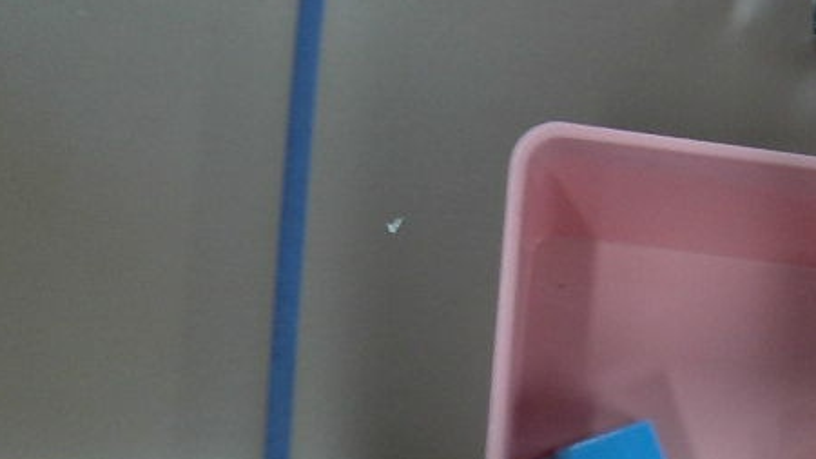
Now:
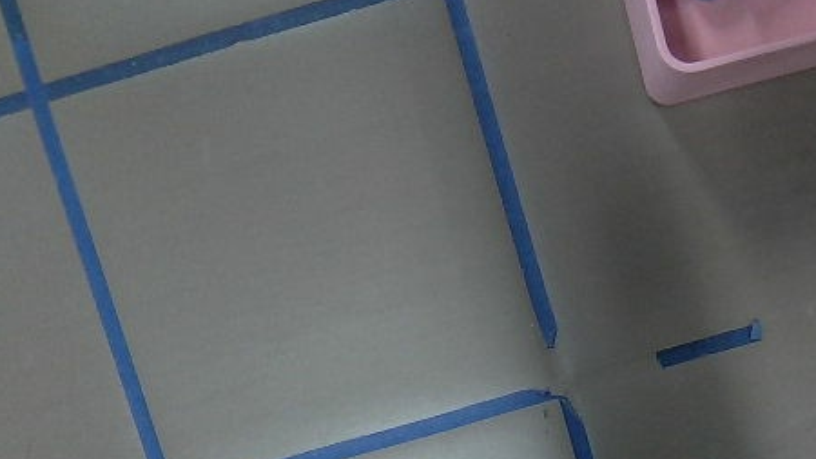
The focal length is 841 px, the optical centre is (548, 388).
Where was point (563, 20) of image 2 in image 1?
out of view
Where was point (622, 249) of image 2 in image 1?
out of view
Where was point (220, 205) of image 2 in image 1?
out of view
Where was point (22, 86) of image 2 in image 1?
out of view
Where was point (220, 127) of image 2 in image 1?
out of view
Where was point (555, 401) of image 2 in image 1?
out of view
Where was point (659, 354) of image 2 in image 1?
out of view
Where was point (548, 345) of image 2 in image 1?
out of view
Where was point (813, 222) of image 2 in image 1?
out of view
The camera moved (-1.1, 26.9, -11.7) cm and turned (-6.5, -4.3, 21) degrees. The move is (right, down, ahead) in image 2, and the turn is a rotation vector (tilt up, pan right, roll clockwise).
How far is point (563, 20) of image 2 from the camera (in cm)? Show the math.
In image 1: out of view, so can't triangulate
Estimated depth ≈ 46.8 cm
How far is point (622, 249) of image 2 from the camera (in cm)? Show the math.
In image 1: out of view, so can't triangulate
Estimated depth ≈ 47.9 cm
